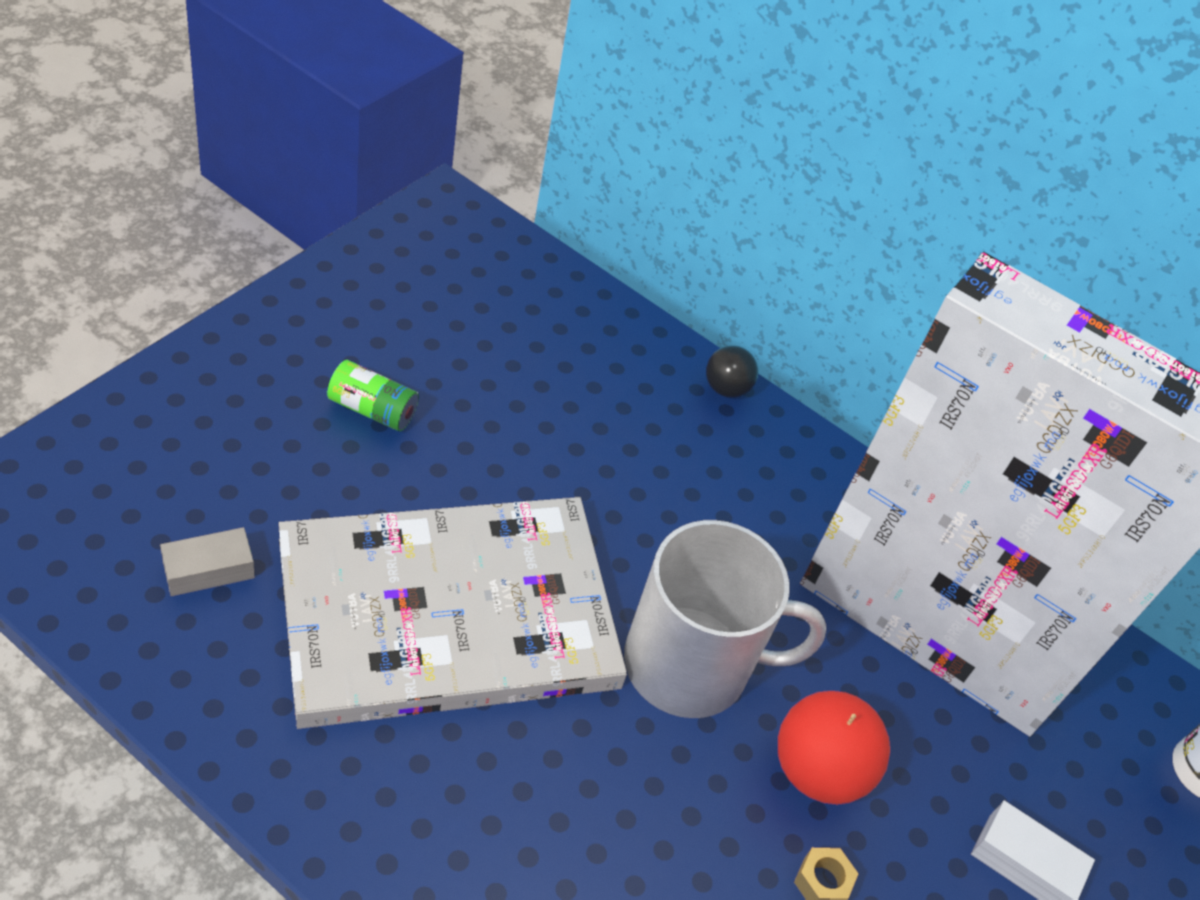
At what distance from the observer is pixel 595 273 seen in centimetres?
115.7

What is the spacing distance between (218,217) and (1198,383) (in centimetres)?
204.3

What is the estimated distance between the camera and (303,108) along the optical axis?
2184mm

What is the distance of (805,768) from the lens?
835mm

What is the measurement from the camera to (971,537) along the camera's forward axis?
85.1 cm

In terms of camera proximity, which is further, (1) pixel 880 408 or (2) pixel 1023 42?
(1) pixel 880 408

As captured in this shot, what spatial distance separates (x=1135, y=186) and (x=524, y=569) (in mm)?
547

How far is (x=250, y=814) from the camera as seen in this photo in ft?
2.64

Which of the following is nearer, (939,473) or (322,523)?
(939,473)

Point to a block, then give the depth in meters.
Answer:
(1032, 855), 0.848 meters

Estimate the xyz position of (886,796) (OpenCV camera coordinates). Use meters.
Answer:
(0.192, 0.232, 0.883)

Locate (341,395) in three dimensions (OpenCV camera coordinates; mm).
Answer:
(-195, -41, 996)

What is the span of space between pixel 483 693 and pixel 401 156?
62.03 inches

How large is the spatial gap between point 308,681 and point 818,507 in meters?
0.42

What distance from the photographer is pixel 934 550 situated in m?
0.88

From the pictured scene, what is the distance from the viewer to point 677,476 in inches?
40.46

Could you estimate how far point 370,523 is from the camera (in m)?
0.93

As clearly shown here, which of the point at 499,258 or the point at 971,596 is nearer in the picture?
the point at 971,596
